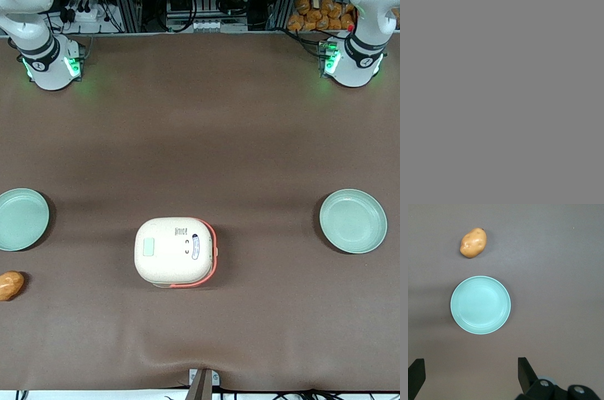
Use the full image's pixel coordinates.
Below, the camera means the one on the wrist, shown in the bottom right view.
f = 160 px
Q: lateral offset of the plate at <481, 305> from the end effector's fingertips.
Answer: Around 0.2 cm right.
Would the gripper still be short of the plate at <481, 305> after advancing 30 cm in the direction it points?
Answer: yes
